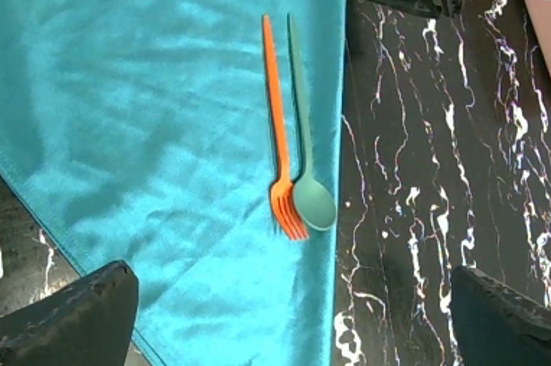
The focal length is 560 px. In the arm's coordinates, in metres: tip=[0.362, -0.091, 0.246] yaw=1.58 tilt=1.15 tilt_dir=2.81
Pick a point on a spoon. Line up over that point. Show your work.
Spoon: pixel (310, 192)
Where the gripper would land: (66, 286)
Error right in the image ≈ 0.177 m
Error up in the image ≈ 0.077 m
Image right, in the arm's axes = (cos(yaw), sin(yaw)) = (cos(1.58), sin(1.58)) = (-0.009, 1.000)
Image up, in the arm's axes = (-sin(yaw), cos(yaw)) = (-1.000, -0.009)
Move = error right * image right + error up * image up = 0.177 * (-0.009, 1.000) + 0.077 * (-1.000, -0.009) = (-0.079, 0.176) m
Goal = tip + move = (0.362, -0.091) + (-0.079, 0.176) = (0.283, 0.085) m
Length of the move = sqrt((-0.079)^2 + 0.176^2) = 0.193 m
Lined up before moving (within 0.02 m)? 0.193 >= 0.02, so no
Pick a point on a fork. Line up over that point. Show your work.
Fork: pixel (277, 124)
Where the gripper would land: (66, 286)
Error right in the image ≈ 0.145 m
Error up in the image ≈ 0.128 m
Image right, in the arm's axes = (cos(yaw), sin(yaw)) = (cos(1.58), sin(1.58)) = (-0.009, 1.000)
Image up, in the arm's axes = (-sin(yaw), cos(yaw)) = (-1.000, -0.009)
Move = error right * image right + error up * image up = 0.145 * (-0.009, 1.000) + 0.128 * (-1.000, -0.009) = (-0.129, 0.144) m
Goal = tip + move = (0.362, -0.091) + (-0.129, 0.144) = (0.233, 0.053) m
Length of the move = sqrt((-0.129)^2 + 0.144^2) = 0.193 m
Lined up before moving (within 0.02 m)? 0.193 >= 0.02, so no
